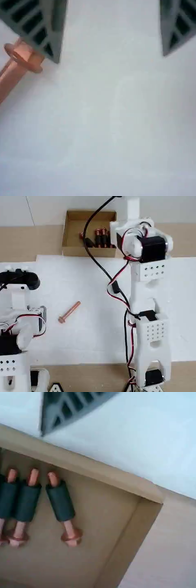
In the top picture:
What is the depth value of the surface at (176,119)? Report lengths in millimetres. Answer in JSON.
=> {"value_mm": 226}
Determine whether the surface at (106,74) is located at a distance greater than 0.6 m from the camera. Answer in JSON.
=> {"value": false}
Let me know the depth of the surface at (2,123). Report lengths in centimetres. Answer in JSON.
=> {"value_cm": 22.5}
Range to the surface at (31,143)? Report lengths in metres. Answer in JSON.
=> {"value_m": 0.222}
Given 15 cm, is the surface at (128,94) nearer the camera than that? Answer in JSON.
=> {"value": false}
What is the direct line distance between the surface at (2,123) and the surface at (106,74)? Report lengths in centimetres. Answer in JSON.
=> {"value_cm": 12.8}
